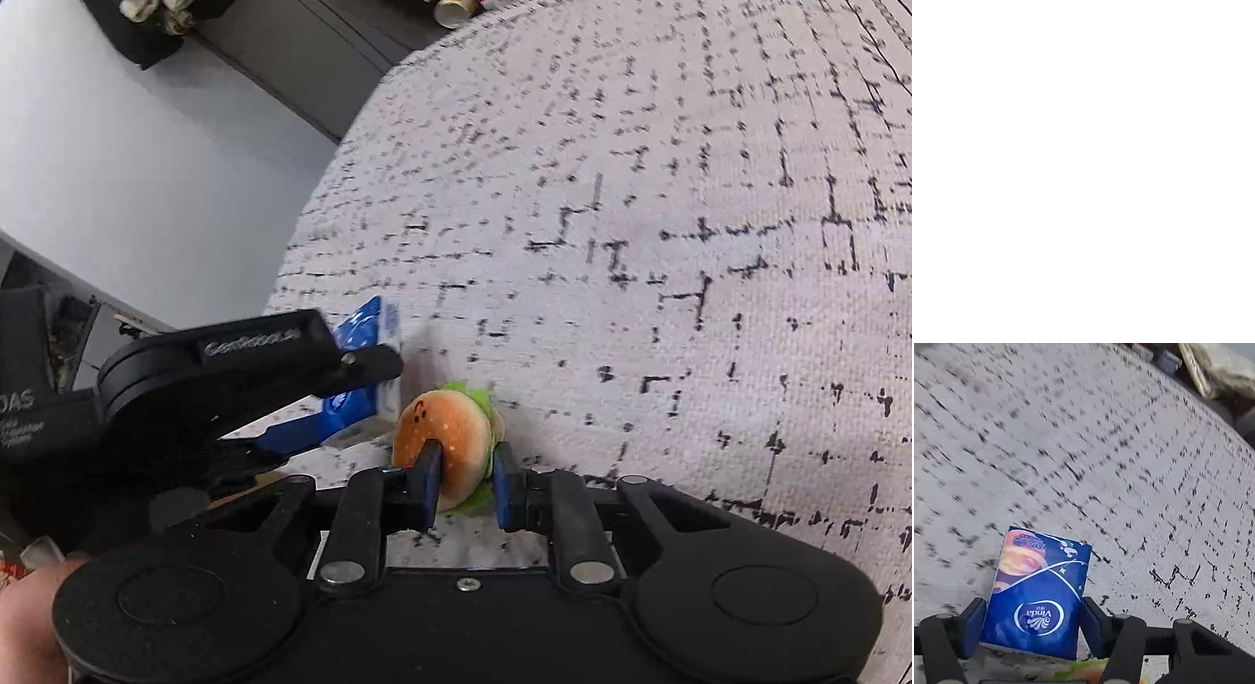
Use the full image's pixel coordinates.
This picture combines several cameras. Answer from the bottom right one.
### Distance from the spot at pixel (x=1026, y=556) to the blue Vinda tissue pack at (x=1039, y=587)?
Close to 0.7 in.

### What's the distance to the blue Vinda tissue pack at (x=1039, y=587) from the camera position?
About 5.3 in from the camera.

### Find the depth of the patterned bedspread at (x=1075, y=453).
Approximately 10.7 in.

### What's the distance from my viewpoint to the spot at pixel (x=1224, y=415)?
Approximately 23.9 in.

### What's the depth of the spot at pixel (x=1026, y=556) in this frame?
The depth is 5.5 in.

